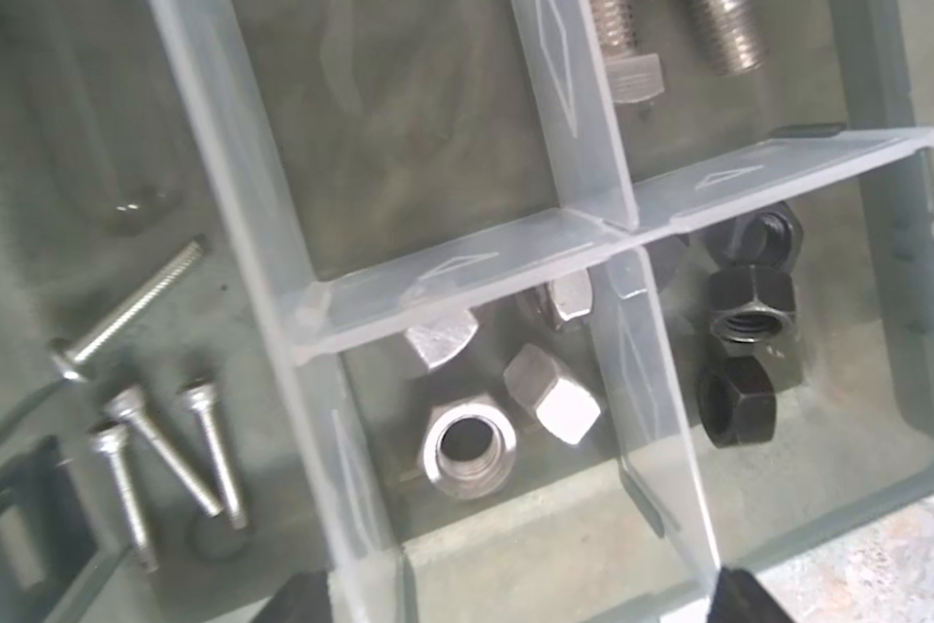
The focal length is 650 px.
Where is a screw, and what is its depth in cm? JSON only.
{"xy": [64, 353], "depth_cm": 14.7}
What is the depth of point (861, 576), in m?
0.204
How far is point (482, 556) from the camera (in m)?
0.176
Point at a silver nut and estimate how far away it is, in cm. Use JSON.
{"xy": [544, 385], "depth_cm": 16.4}
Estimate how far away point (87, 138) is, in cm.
14.4
